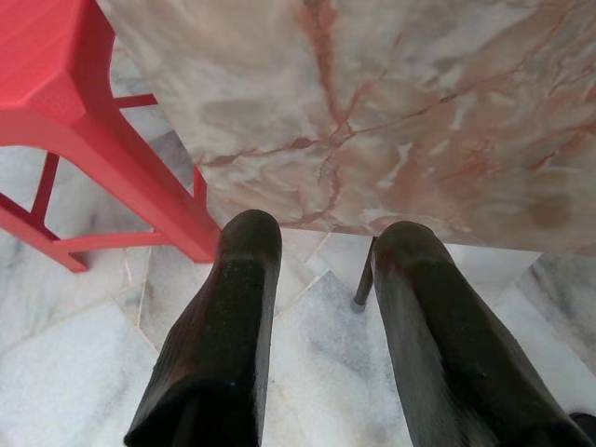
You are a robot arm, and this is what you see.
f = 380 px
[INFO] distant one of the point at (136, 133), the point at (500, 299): The point at (500, 299)
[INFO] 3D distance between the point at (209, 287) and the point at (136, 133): 49.8 cm
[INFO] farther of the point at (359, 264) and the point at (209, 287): The point at (359, 264)
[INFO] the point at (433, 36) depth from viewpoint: 22.2 cm
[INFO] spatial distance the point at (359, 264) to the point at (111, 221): 55.1 cm
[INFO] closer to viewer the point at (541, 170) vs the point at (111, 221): The point at (541, 170)
